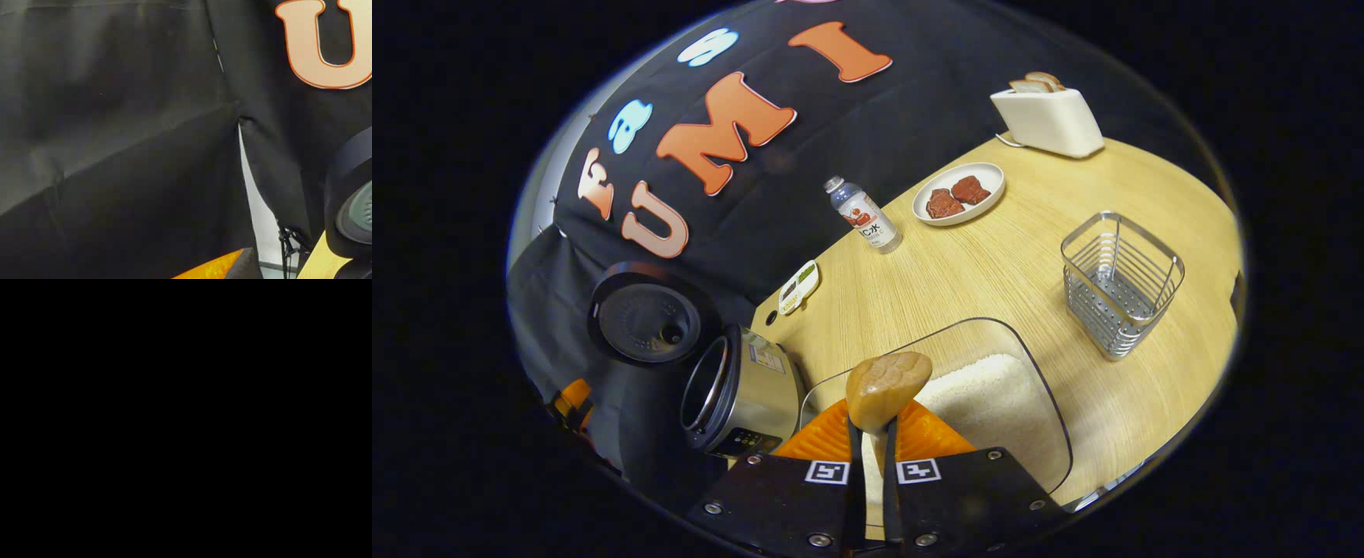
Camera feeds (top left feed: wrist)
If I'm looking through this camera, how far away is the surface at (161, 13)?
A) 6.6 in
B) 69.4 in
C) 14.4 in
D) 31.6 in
D
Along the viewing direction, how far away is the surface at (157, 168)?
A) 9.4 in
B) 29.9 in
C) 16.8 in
B
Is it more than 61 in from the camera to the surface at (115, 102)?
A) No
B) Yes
A
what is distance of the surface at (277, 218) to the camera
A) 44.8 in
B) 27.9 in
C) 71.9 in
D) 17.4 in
A
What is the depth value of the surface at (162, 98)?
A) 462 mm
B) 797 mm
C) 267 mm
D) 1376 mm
B
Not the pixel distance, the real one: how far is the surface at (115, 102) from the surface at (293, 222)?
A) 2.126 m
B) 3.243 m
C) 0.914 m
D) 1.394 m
C
